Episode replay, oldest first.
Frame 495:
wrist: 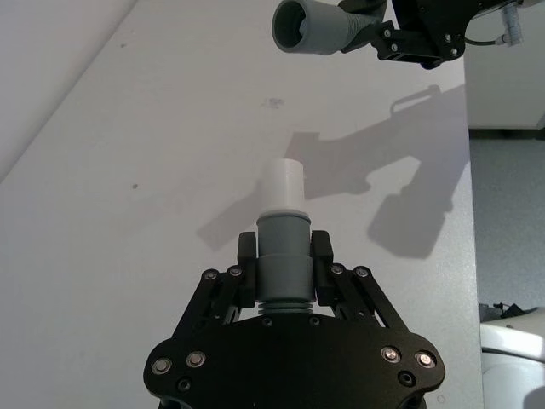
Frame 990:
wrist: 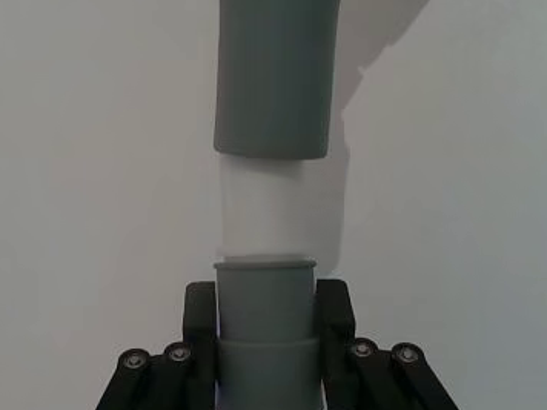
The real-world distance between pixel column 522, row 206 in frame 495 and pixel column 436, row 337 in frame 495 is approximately 0.88 m.
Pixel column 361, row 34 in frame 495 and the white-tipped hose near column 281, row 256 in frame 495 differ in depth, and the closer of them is the white-tipped hose near column 281, row 256 in frame 495.
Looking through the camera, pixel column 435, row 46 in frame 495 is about 0.21 m away.
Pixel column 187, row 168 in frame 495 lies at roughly 0.38 m from the camera.
